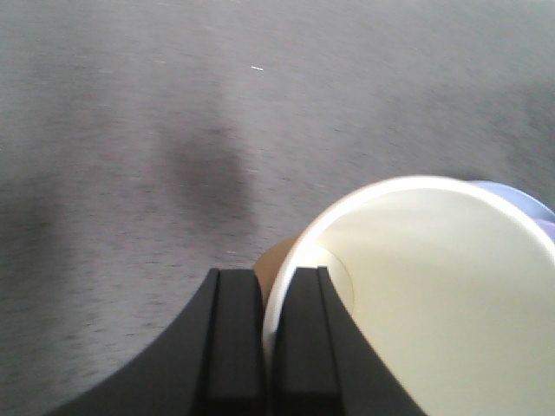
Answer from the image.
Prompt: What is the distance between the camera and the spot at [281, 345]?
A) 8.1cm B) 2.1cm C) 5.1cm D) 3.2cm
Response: A

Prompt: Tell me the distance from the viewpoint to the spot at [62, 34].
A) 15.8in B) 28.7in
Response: A

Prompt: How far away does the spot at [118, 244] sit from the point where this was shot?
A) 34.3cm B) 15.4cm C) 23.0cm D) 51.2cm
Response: A

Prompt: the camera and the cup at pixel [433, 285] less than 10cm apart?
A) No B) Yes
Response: A

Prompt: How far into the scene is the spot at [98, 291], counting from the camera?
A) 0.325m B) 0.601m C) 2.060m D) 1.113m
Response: A

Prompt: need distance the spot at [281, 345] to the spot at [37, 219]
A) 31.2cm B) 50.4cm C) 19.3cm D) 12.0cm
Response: A

